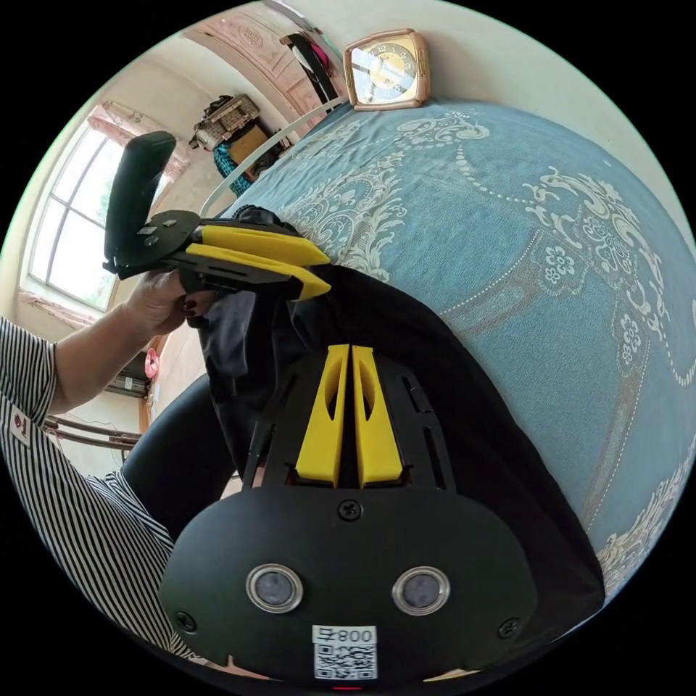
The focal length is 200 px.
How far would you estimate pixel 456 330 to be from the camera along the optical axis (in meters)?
0.157

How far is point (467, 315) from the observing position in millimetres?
155

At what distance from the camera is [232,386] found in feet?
0.732

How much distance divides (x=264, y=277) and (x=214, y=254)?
0.046 meters

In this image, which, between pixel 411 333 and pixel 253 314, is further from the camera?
pixel 253 314

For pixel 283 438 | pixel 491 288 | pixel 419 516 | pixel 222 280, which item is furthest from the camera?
pixel 491 288

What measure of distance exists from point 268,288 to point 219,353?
0.588ft

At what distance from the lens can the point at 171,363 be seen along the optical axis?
182.3 centimetres

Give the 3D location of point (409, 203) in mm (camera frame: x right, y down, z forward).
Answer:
(81, -194, 213)

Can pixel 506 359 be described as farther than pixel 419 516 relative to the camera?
Yes

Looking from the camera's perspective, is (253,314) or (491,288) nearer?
(491,288)

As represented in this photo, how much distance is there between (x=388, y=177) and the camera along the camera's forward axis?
246 mm

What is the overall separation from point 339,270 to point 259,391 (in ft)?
0.505

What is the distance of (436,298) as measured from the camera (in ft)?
0.565

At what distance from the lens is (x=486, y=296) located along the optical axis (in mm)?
150

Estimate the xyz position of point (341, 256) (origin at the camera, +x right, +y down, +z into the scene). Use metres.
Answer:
(-0.006, -0.121, 0.237)

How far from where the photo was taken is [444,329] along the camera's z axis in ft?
0.491

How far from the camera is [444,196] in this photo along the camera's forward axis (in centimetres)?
19.3

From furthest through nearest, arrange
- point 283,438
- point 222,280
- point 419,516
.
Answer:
point 222,280 > point 283,438 > point 419,516

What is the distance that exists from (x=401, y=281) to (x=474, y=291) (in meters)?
0.072

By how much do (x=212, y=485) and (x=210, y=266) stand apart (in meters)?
0.326

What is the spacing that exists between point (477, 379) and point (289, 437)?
5.26 inches

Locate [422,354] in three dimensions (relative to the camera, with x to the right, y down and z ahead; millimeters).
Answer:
(59, 0, 153)
